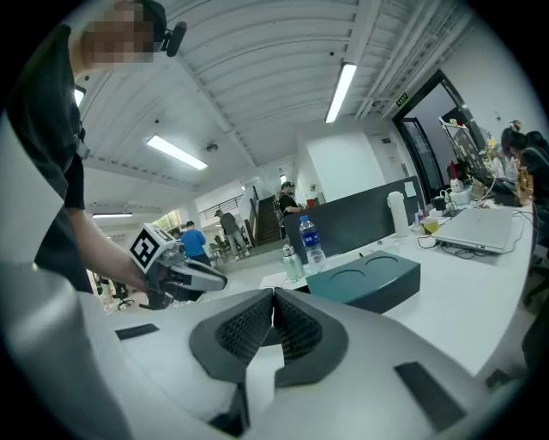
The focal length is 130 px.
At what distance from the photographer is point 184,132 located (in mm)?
1614

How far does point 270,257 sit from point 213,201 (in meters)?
2.46

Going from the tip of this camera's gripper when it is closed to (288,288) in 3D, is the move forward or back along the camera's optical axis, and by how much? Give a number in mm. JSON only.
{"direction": "forward", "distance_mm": 330}

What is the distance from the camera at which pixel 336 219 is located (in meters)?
0.55

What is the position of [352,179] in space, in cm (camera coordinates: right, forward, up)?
(156.3, 234.3, 87.2)

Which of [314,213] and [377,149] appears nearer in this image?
[314,213]

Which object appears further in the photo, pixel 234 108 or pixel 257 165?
pixel 257 165

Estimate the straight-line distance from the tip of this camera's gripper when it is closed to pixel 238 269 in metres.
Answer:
3.90

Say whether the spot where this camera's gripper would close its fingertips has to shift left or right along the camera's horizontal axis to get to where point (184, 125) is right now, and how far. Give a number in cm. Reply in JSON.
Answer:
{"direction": "left", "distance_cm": 139.3}

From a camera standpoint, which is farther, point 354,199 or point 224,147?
point 224,147

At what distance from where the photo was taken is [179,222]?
3.78 meters

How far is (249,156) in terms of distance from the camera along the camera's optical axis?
112.30 inches

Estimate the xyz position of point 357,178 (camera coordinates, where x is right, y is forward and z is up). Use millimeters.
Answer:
(1685, 2333, 898)

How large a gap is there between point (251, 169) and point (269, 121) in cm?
160.2

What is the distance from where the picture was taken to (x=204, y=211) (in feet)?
12.76

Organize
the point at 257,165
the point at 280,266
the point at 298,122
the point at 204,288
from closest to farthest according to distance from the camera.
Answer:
the point at 204,288 < the point at 298,122 < the point at 280,266 < the point at 257,165

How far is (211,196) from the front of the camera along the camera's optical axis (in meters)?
3.80

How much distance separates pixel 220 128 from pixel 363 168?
2879mm

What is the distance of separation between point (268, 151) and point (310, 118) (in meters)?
1.31

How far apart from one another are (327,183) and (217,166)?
8.715ft

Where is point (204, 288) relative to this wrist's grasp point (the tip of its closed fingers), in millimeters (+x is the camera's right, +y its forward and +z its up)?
(-114, 86, -61)

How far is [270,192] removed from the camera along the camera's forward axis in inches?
148.06

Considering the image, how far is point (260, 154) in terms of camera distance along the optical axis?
3099 millimetres

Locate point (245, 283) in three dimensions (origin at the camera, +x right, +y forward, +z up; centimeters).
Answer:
(-62.2, 254.7, -128.7)

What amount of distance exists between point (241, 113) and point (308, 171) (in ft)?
5.90

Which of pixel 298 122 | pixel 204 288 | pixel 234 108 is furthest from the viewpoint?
pixel 298 122

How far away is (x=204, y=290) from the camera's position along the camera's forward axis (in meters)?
0.19
